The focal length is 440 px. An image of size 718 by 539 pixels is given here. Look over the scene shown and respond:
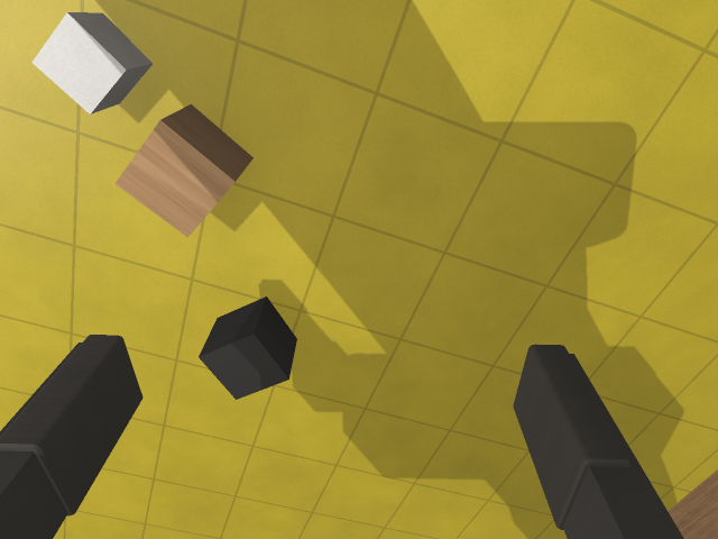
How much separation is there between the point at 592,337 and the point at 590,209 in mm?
70

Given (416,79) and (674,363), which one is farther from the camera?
(674,363)

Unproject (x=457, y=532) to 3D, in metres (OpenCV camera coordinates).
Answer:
(0.068, 0.181, 0.303)

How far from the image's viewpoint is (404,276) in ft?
0.659

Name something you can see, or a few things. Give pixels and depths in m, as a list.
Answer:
- cube (184, 168): 0.147 m
- block (92, 61): 0.138 m

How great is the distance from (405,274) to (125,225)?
0.407 ft

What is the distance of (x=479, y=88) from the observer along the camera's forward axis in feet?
0.527

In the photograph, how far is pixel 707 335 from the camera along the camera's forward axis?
217 millimetres

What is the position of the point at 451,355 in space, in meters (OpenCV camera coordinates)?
(0.047, 0.044, 0.224)

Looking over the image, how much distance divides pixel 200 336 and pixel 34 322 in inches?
3.16

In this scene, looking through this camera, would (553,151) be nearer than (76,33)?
No

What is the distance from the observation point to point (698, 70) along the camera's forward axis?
0.516ft

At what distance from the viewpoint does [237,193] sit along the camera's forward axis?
0.181 meters

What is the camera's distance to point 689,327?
21.4 cm

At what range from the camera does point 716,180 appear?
17.8cm

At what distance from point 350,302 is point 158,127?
0.358ft

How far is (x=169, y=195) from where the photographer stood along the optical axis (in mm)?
151

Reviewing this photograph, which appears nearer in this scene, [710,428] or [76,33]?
[76,33]
